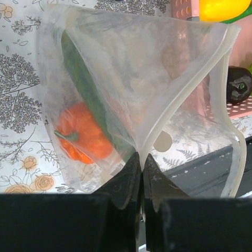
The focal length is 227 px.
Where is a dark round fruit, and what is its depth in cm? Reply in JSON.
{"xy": [238, 84], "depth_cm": 35.6}
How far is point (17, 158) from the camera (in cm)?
32.7
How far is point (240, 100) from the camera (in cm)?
36.7
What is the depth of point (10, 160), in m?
0.324
